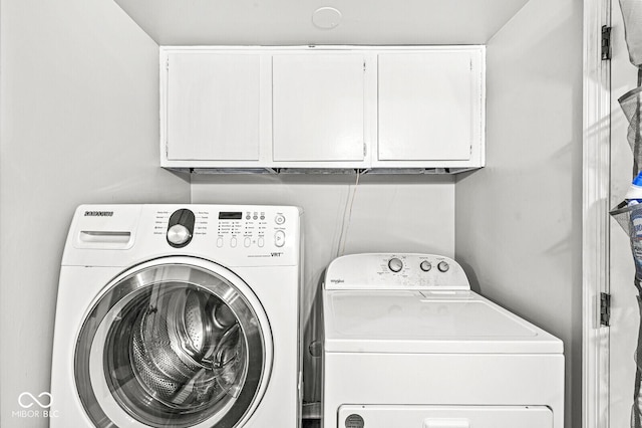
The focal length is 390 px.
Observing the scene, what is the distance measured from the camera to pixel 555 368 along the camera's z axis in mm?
1129

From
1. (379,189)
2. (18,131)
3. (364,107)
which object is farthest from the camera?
(379,189)

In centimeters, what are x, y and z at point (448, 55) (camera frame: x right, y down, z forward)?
(65, -80, 197)

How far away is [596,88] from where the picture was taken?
1.14 meters

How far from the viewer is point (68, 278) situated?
1238 millimetres

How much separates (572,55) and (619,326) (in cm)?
85

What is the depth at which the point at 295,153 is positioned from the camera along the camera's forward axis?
1976mm

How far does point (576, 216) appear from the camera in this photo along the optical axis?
1248 mm

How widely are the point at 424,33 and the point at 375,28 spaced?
0.25 metres

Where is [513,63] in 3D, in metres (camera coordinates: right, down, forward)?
(0.83, -0.65, 1.67)

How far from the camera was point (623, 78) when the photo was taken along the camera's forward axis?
41.6 inches

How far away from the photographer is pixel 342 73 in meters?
1.97

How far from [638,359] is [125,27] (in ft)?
7.00

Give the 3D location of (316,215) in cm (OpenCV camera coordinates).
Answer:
(-3, 1, 235)

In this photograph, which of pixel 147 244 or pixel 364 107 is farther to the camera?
pixel 364 107

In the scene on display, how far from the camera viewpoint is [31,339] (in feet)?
3.89

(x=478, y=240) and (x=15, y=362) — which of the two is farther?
(x=478, y=240)

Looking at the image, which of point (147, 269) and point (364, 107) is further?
point (364, 107)

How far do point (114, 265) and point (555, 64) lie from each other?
165 centimetres

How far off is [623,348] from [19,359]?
5.65 feet

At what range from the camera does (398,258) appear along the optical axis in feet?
6.72

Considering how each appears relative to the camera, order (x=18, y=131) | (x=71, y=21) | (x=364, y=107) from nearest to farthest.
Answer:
1. (x=18, y=131)
2. (x=71, y=21)
3. (x=364, y=107)

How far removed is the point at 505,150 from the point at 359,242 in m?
0.97
